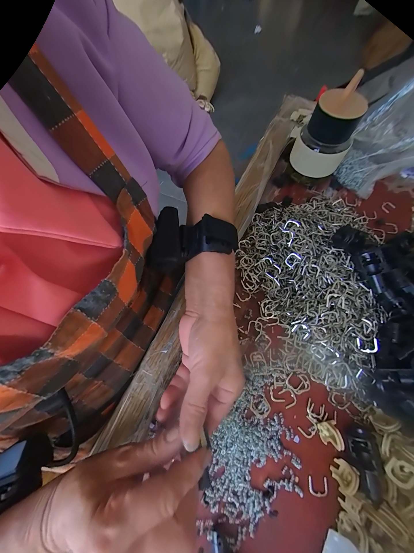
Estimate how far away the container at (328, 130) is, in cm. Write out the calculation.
Edge pixels: (363, 69), (301, 175)
True span ≈ 18.6 cm
Span in pixels = √((363 - 301)² + (175 - 69)²) = 123 px
Focal length ≈ 200 px
Depth = focal length × true span / span in pixels = 200 × 18.6 / 123 = 30.2 cm
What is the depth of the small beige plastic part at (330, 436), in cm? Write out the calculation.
Edge pixels: (326, 421), (339, 451)
True span ≈ 3.6 cm
Span in pixels = √((339 - 326)² + (451 - 421)²) = 33 px
Depth = focal length × true span / span in pixels = 200 × 3.6 / 33 = 21.8 cm
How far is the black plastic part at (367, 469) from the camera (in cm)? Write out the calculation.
Edge pixels: (354, 422), (376, 506)
True span ≈ 8.9 cm
Span in pixels = √((376 - 354)² + (506 - 422)²) = 87 px
Depth = focal length × true span / span in pixels = 200 × 8.9 / 87 = 20.5 cm
